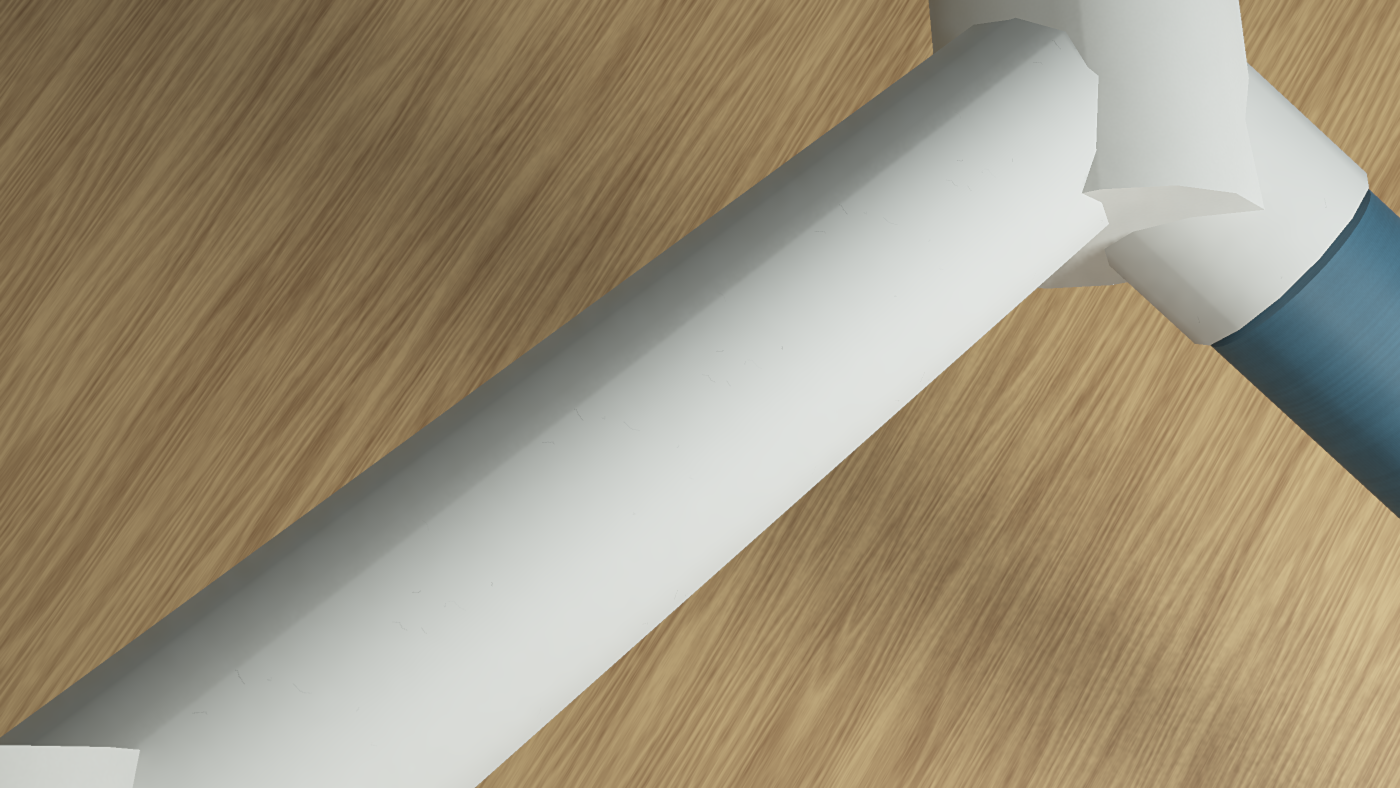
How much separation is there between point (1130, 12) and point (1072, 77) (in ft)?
0.079

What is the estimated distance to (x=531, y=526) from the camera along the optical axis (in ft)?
1.156

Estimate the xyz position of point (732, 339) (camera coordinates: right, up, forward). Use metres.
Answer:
(0.007, 0.011, 0.387)

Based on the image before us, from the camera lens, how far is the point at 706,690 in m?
0.739

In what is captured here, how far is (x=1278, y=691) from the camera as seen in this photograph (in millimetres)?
737

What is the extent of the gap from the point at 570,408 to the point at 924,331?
0.301 ft

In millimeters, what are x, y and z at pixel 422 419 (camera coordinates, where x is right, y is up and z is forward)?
(-115, -11, 767)

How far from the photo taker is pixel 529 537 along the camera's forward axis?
351 mm

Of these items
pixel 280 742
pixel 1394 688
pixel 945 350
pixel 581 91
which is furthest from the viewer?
pixel 581 91

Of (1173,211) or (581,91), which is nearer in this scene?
(1173,211)

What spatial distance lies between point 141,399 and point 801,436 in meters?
0.454

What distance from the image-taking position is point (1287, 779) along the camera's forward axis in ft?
2.392

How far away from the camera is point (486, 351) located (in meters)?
0.774

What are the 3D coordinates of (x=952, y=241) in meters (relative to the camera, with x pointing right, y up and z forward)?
(0.057, 0.035, 0.421)

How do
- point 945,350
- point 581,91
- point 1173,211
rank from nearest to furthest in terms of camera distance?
point 945,350, point 1173,211, point 581,91

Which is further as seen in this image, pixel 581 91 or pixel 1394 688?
pixel 581 91

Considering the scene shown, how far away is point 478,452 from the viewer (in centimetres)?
36.1

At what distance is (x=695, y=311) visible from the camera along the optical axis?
0.389m

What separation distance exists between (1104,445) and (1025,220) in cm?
34.4

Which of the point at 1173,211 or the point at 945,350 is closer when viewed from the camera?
the point at 945,350

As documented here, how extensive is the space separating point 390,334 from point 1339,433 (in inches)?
16.31

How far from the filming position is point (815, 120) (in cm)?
79.8

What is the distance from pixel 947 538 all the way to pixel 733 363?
38.7cm
